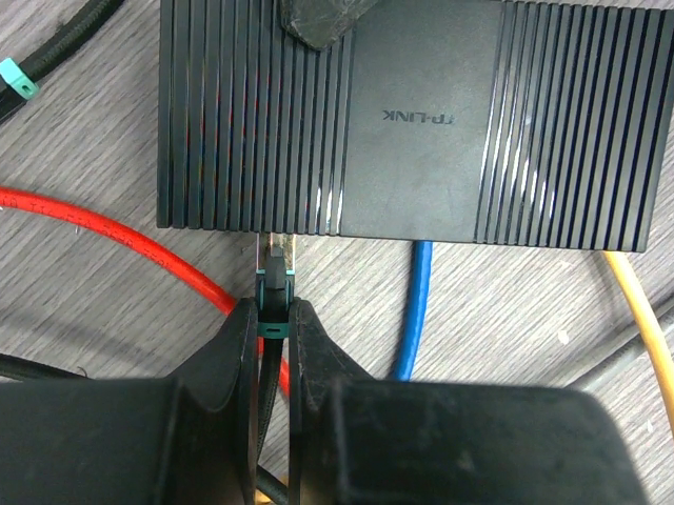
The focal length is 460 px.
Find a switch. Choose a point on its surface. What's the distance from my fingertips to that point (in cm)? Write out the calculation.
Where the fingertips would meet: at (269, 309), depth ≈ 14.9 cm
Switch: at (486, 126), depth ≈ 12.2 cm
Ahead = object depth - fingertip depth = 12.2 - 14.9 = -2.7 cm
Right of the fingertips ≈ 5.9 cm
Down from the fingertips ≈ -5.3 cm
Straight-line distance = sqrt(ahead^2 + right^2 + down^2) = sqrt((-2.7)^2 + 5.9^2 + (-5.3)^2) = 8.4 cm
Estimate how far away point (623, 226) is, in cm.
12.8
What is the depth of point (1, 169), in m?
0.142
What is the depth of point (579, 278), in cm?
17.4
